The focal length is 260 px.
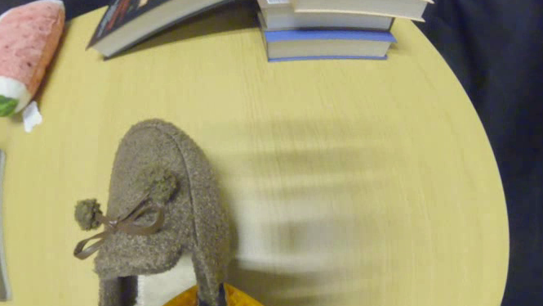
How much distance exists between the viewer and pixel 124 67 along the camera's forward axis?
315 millimetres

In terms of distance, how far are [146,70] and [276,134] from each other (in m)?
0.204

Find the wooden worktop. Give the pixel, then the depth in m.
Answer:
[362, 200], 0.233 m

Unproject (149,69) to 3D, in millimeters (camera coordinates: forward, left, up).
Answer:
(310, 157, 132)

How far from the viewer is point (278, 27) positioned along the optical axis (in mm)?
270

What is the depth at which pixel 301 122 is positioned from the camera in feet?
0.893

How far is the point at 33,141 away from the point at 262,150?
0.340m

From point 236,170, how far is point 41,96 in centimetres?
37.1

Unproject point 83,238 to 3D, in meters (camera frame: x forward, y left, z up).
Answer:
(0.218, 0.201, -0.106)

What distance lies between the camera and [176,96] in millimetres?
291

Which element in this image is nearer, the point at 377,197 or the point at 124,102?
the point at 377,197

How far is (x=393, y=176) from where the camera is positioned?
243 mm

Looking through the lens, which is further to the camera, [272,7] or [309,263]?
[272,7]

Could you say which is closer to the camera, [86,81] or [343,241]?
[343,241]

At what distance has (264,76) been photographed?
29.8 cm

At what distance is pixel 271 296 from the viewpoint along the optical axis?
0.637ft

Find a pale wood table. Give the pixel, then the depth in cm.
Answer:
(346,119), 27.3 cm

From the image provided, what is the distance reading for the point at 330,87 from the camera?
0.290m

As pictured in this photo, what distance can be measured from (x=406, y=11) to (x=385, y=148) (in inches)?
7.16
